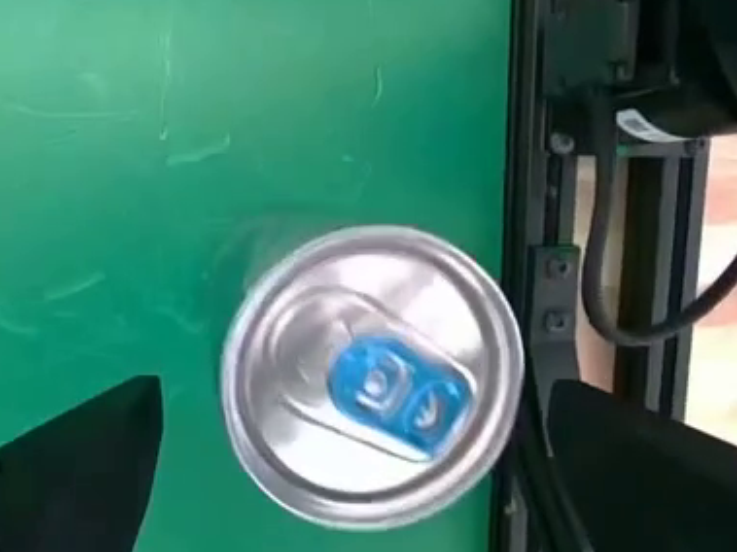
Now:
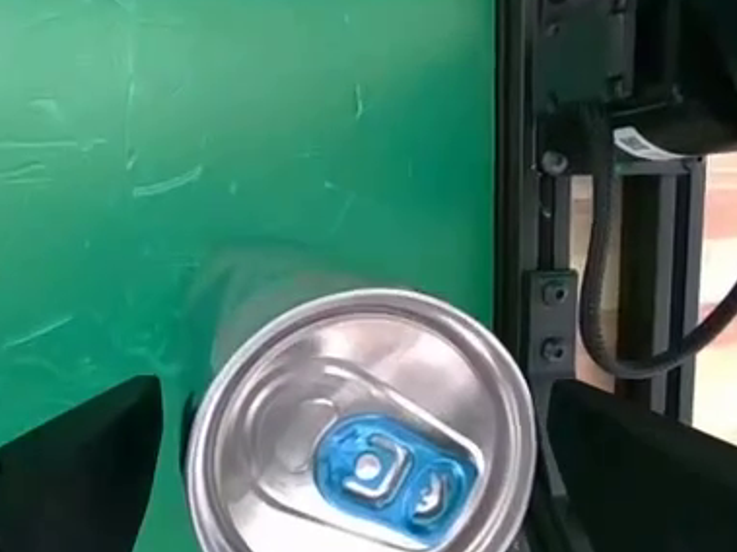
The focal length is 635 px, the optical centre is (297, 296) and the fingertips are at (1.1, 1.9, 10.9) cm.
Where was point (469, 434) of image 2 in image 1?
[464, 361]
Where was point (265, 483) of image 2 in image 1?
[288, 393]
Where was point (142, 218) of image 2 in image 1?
[174, 185]
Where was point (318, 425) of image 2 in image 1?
[335, 346]
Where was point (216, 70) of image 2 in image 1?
[247, 50]
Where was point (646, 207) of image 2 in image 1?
[650, 190]
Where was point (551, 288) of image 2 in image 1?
[555, 262]
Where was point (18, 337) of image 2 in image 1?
[57, 292]
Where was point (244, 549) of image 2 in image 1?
[269, 454]
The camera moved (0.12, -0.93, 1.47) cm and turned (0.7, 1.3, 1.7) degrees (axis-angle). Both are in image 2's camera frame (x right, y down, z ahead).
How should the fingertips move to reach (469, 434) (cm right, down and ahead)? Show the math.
In image 1: (464, 361)
Lens distortion: small
Without the rotation = (464, 361) rotated by (-0.7, -1.3, -1.7) degrees = (451, 364)
Parallax in y = 364 - 434 = -70 px
Pixels from centre = 364 - 296 = 68 px
Depth = (focal length * move down - pixels from centre * move ahead) / parallax = (635 * (-0.93) - 68 * 1.47) / (-70) = (-590.55 - 99.96) / (-70) = -690.51 / (-70) = 9.9 cm
Right of the camera = (x - centre x) * depth / focal length = (469 - 297) * 9.9 / 635 = 2.7 cm
Down from the camera = (y - centre y) * depth / focal length = (434 - 296) * 9.9 / 635 = 2.2 cm
From the fingertips = (right, down, depth) - fingertips = (2.7, 2.2, 9.9) - (1.1, 1.9, 10.9) = (1.6, 0.3, -1.0) cm
If I closed now, would that point be between the fingertips? yes
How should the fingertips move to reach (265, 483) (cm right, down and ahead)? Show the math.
In image 1: (288, 393)
Lens distortion: small
Without the rotation = (288, 393) rotated by (-0.7, -1.3, -1.7) degrees = (277, 401)
Parallax in y = 401 - 483 = -82 px
Pixels from centre = 401 - 296 = 105 px
Depth = (focal length * move down - pixels from centre * move ahead) / parallax = (635 * (-0.93) - 105 * 1.47) / (-82) = (-590.55 - 154.35) / (-82) = -744.9 / (-82) = 9.1 cm
Right of the camera = (x - centre x) * depth / focal length = (265 - 297) * 9.1 / 635 = -0.5 cm
Down from the camera = (y - centre y) * depth / focal length = (483 - 296) * 9.1 / 635 = 2.7 cm
From the fingertips = (right, down, depth) - fingertips = (-0.5, 2.7, 9.1) - (1.1, 1.9, 10.9) = (-1.6, 0.8, -1.8) cm
If I closed now, would that point be between the fingertips? yes
